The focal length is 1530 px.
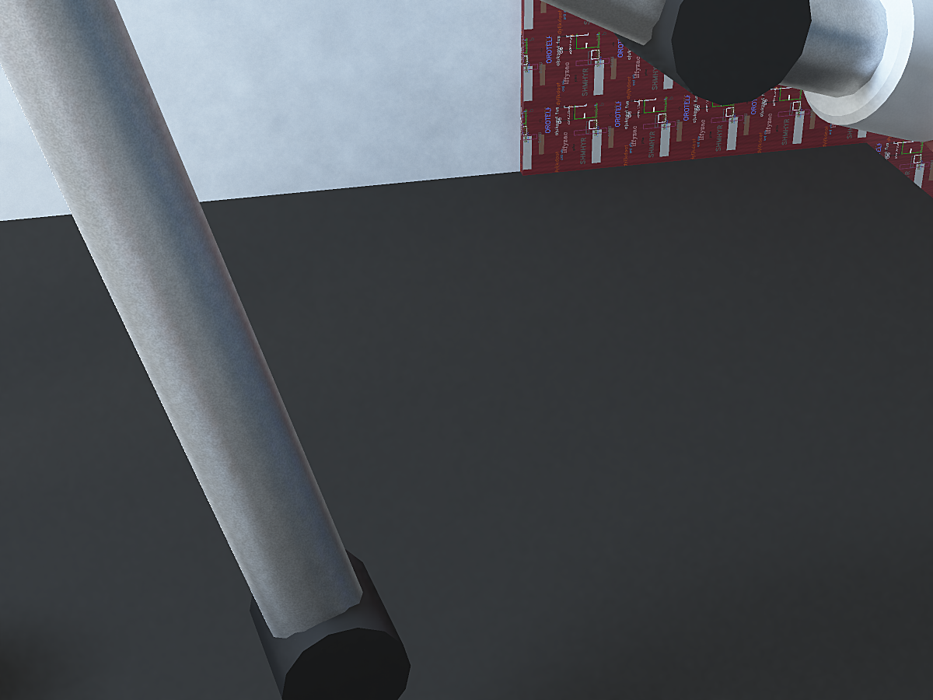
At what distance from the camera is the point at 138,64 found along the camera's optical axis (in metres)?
0.50

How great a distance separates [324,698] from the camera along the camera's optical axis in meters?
0.63

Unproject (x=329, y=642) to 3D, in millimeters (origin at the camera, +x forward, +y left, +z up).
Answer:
(613, 55, -117)

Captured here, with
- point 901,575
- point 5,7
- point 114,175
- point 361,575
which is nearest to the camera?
point 5,7

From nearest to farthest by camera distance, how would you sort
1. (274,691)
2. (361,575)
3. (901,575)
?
(361,575), (274,691), (901,575)

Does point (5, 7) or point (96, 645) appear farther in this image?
point (96, 645)

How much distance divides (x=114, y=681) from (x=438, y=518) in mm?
219

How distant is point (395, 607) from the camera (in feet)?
2.78

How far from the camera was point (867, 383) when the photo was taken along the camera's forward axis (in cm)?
105.1

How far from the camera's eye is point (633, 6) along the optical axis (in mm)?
526

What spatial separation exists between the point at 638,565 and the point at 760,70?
40.3 cm

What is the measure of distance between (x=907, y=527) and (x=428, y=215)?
21.16 inches

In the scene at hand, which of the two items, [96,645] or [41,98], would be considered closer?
[41,98]

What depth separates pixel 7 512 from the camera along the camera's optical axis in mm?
929

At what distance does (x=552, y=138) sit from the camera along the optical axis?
1.36 meters

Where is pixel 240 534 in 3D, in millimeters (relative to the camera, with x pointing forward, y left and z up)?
(591, 87, -71)

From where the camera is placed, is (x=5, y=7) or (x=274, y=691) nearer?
(x=5, y=7)

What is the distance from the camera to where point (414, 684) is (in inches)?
31.18

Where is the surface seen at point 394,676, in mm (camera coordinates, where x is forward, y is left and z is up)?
(633, 30, -135)

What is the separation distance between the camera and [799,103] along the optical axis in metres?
1.40

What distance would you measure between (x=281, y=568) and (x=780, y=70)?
10.50 inches

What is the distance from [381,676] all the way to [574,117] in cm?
81.2

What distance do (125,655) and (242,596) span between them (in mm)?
75
